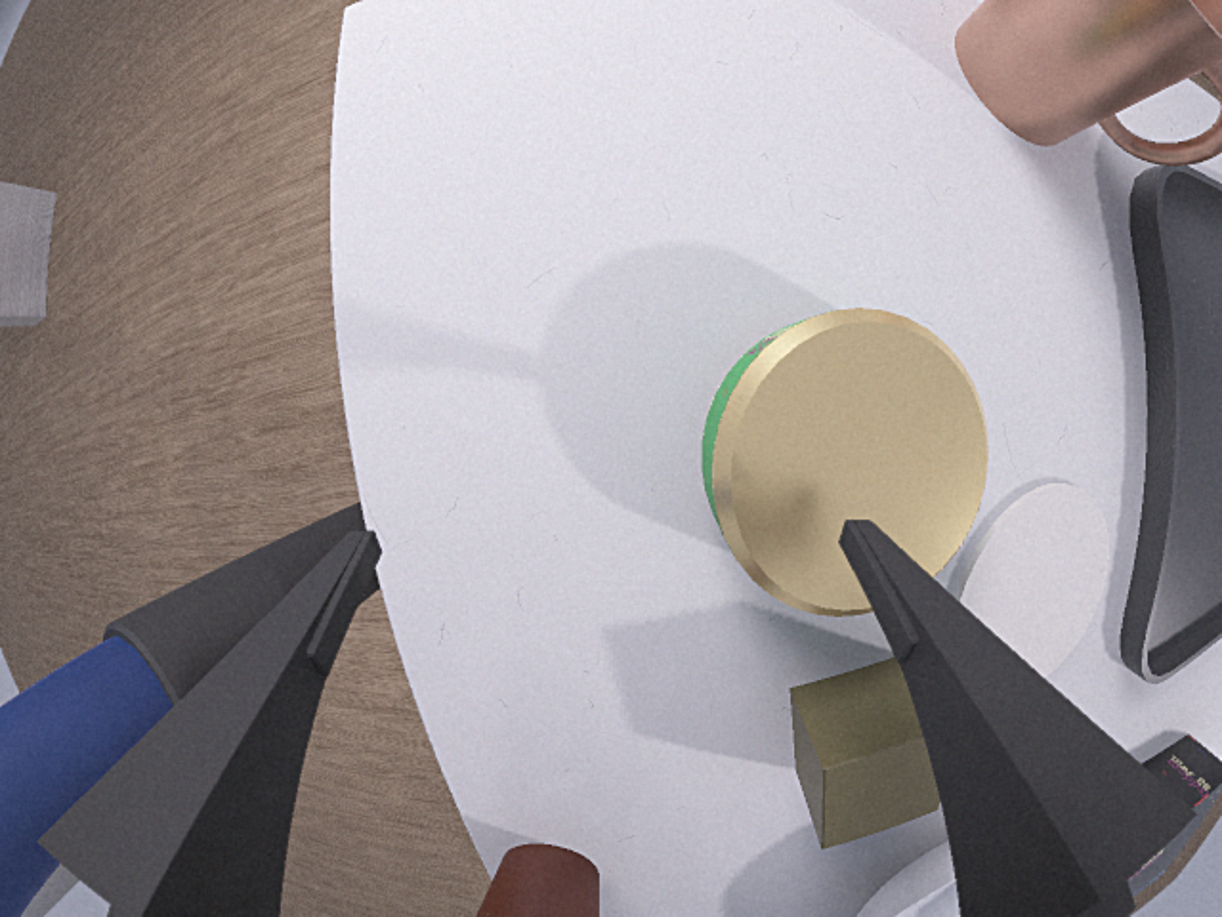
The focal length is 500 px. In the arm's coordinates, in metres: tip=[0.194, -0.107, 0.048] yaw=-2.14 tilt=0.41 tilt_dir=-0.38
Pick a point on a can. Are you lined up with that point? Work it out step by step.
Can: at (842, 453)
Where the gripper would land: (623, 484)
Gap right in the image ≈ 0.057 m
Gap up in the image ≈ 0.014 m
Image right, in the arm's axes = (cos(yaw), sin(yaw)) = (cos(-2.14), sin(-2.14)) = (-0.539, -0.842)
Image up, in the arm's axes = (-sin(yaw), cos(yaw)) = (0.842, -0.539)
Move = gap right · image right + gap up · image up = 0.057 · (-0.539, -0.842) + 0.014 · (0.842, -0.539) = (-0.019, -0.056) m
Goal = tip + move = (0.194, -0.107) + (-0.019, -0.056) = (0.175, -0.163) m
Length of the move = √((-0.019)² + (-0.056)²) = 0.059 m
Lined up (within 0.02 m)? 0.059 ≥ 0.02, so no
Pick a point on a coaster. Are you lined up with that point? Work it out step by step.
Coaster: at (1039, 574)
Where the gripper would land: (623, 484)
Gap right in the image ≈ 0.170 m
Gap up in the image ≈ -0.042 m
Image right, in the arm's axes = (cos(yaw), sin(yaw)) = (cos(-2.14), sin(-2.14)) = (-0.539, -0.842)
Image up, in the arm's axes = (-sin(yaw), cos(yaw)) = (0.842, -0.539)
Move = gap right · image right + gap up · image up = 0.170 · (-0.539, -0.842) + (-0.042) · (0.842, -0.539) = (-0.127, -0.121) m
Goal = tip + move = (0.194, -0.107) + (-0.127, -0.121) = (0.067, -0.228) m
Length of the move = √((-0.127)² + (-0.121)²) = 0.175 m
Lined up (within 0.02 m)? 0.175 ≥ 0.02, so no
